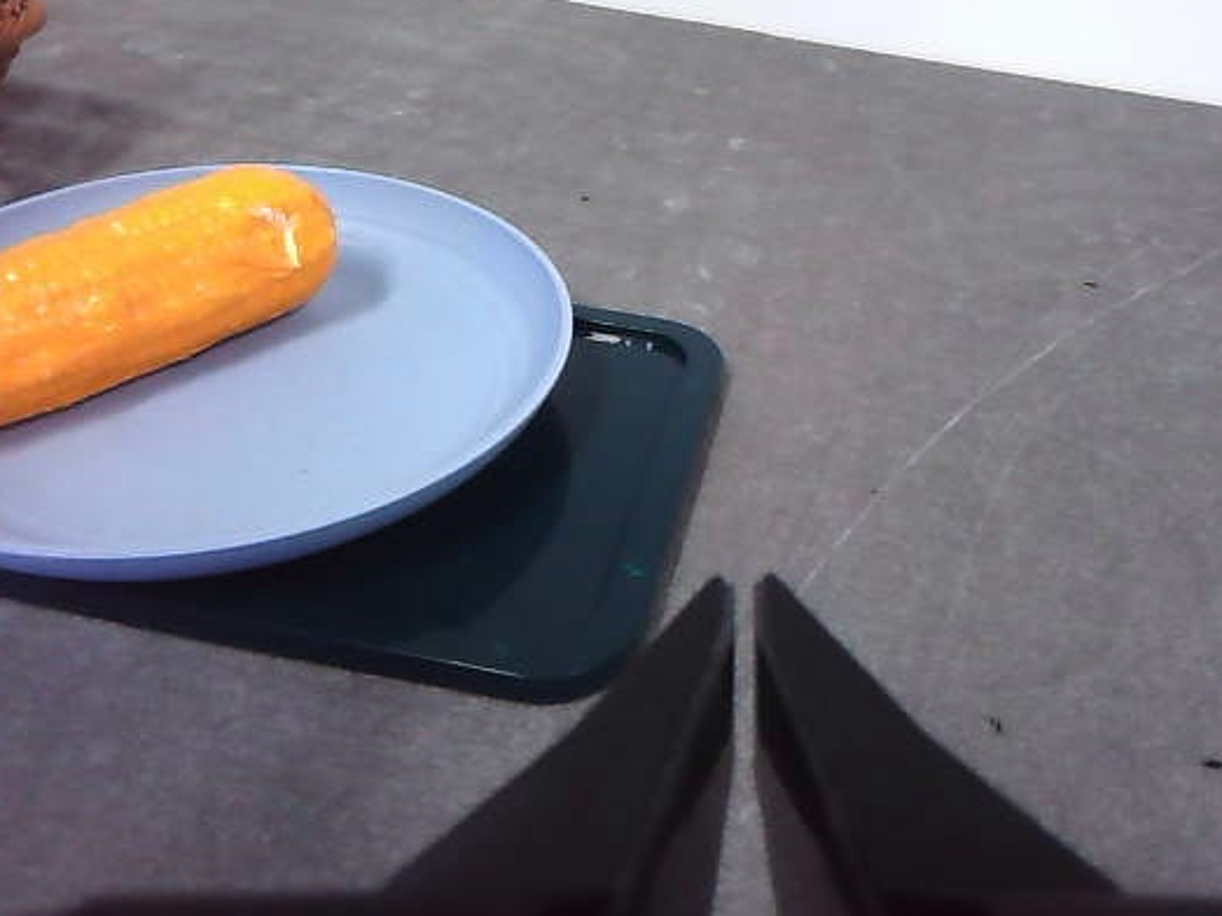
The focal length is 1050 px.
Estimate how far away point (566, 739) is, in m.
0.08
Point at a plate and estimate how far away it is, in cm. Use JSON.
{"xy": [419, 384], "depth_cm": 33.2}
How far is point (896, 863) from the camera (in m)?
0.07
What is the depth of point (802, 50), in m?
0.70
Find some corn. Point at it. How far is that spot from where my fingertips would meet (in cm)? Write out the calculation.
Where the fingertips would meet: at (746, 607), depth: about 12.3 cm
Corn: at (136, 293), depth: about 29.5 cm
Ahead = object depth - fingertip depth = 29.5 - 12.3 = 17.2 cm
Right of the fingertips: about -16.8 cm
Down from the fingertips: about -4.7 cm
Straight-line distance = sqrt(ahead^2 + right^2 + down^2) = sqrt(17.2^2 + (-16.8)^2 + (-4.7)^2) = 24.5 cm
